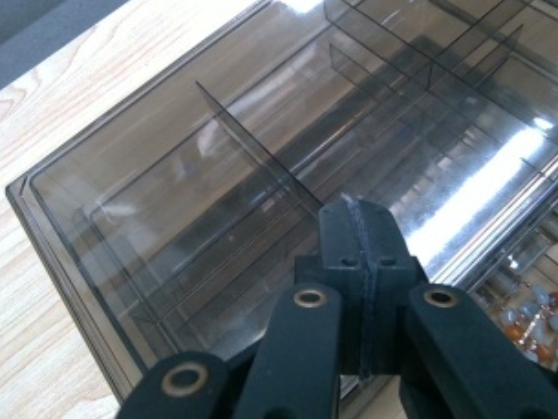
- Less than 0.09 metres between the lens and pixel (72,286)?
- no
- How far is pixel (485,286) located from pixel (19,85) (metres)? Roughly is fine.
- 0.35 metres
- Please report the distance between the lens and pixel (141,11). Use metres. Roughly is fine.
- 0.33 metres
